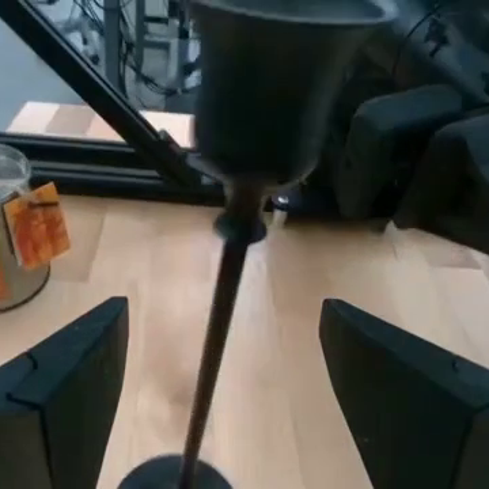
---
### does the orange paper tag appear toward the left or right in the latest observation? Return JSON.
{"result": "left"}

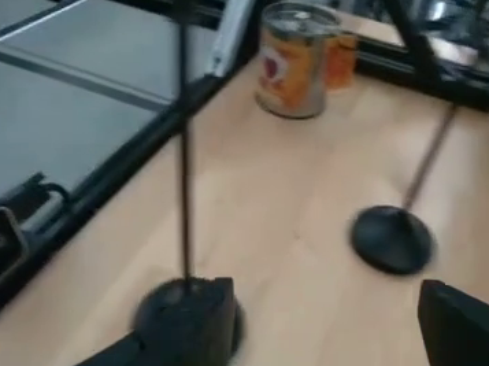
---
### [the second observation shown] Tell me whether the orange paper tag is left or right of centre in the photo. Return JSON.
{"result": "right"}

